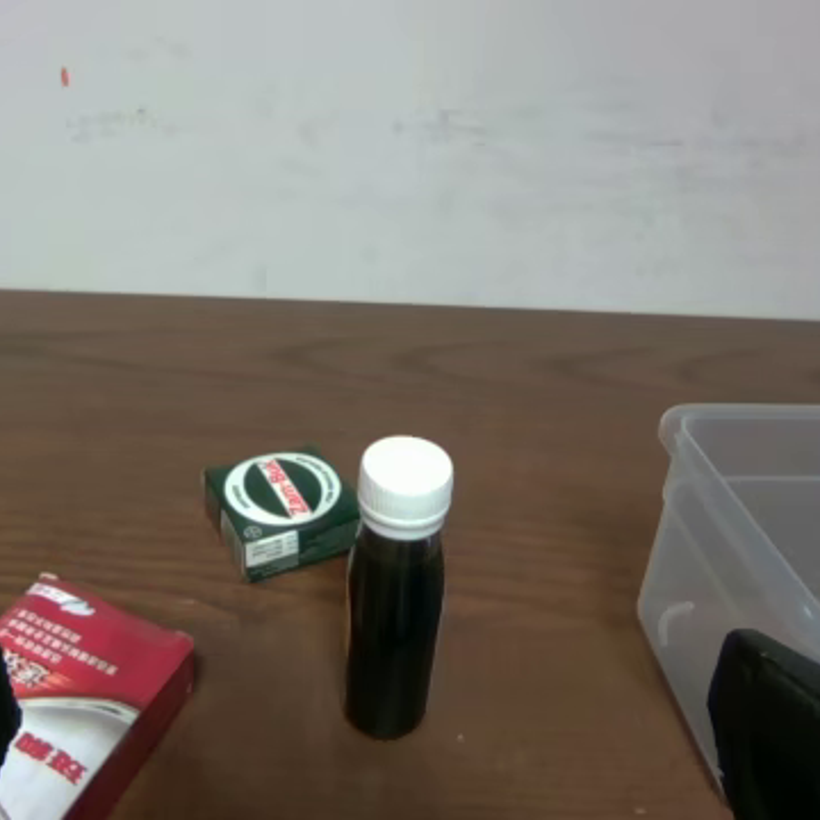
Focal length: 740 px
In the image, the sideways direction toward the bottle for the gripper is right.
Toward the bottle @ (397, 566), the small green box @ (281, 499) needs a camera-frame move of 4.7 centimetres right, 0.7 centimetres down and 11.5 centimetres back.
